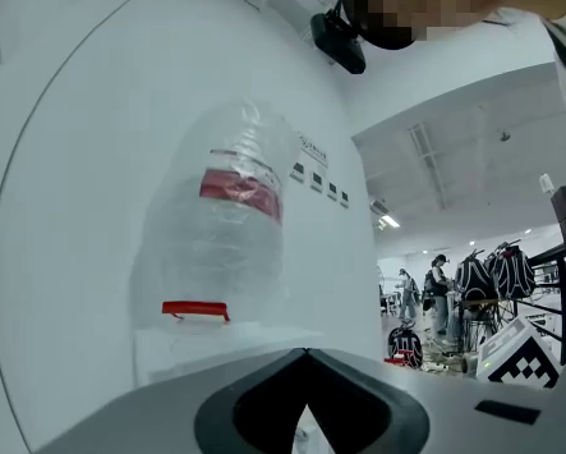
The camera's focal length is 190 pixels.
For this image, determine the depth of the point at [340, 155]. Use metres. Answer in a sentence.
In this image, the depth of the point at [340, 155] is roughly 1.22 metres.
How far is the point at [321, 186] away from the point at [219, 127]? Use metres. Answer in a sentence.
A string stretched from the point at [321, 186] to the point at [219, 127] would measure 0.69 metres.
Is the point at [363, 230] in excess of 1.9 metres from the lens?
No
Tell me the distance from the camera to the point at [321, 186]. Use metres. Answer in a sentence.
The point at [321, 186] has a depth from the camera of 0.98 metres.
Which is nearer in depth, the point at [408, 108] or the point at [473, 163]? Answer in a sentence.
Between the point at [408, 108] and the point at [473, 163], the one more in the foreground is the point at [408, 108].
